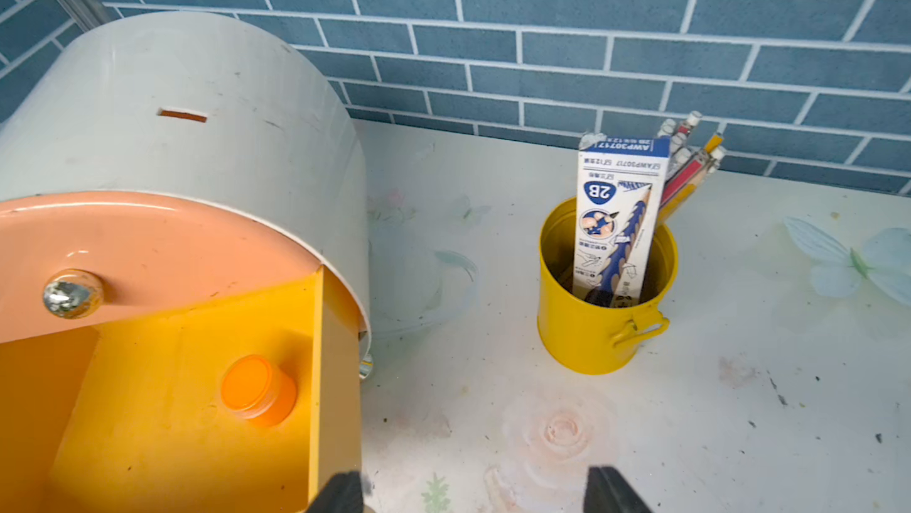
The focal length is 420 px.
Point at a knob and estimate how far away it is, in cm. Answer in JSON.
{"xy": [73, 293], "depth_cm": 20.6}
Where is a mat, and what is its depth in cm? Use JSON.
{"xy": [766, 442], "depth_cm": 32.6}
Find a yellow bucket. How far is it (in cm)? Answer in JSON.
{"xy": [603, 324], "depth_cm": 29.3}
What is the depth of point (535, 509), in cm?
32.1
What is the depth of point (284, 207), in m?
0.235
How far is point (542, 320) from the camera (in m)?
0.368
